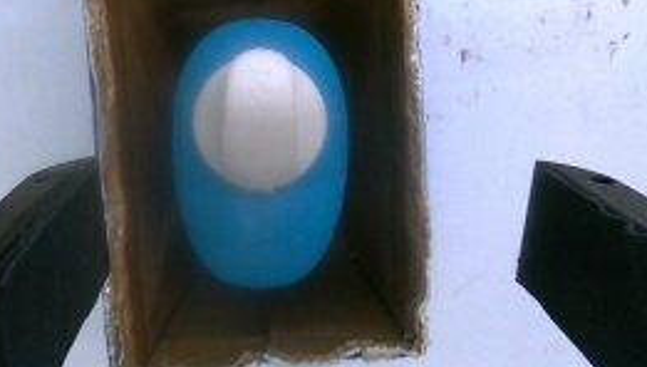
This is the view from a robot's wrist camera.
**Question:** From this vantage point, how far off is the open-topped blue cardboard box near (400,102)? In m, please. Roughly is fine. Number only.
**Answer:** 0.17

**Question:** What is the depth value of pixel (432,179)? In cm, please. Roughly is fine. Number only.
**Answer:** 34

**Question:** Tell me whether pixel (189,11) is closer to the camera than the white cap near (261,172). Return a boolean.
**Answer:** False

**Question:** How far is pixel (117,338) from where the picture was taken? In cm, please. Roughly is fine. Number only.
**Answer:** 16

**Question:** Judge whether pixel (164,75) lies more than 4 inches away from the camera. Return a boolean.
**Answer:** True

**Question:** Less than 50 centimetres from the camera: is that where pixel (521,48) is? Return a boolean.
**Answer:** True

